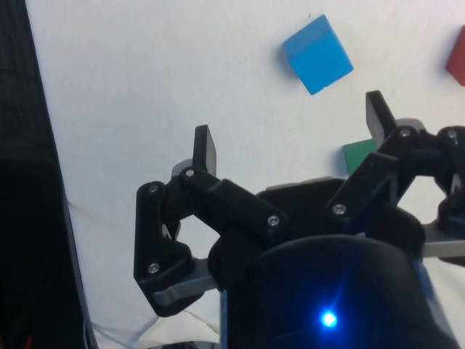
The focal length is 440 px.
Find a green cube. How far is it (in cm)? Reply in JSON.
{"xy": [356, 152], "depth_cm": 54.5}
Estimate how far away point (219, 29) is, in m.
0.47
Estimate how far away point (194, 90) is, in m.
0.52
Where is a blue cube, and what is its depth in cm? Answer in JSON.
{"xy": [318, 59], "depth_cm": 43.9}
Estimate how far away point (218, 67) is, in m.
0.50
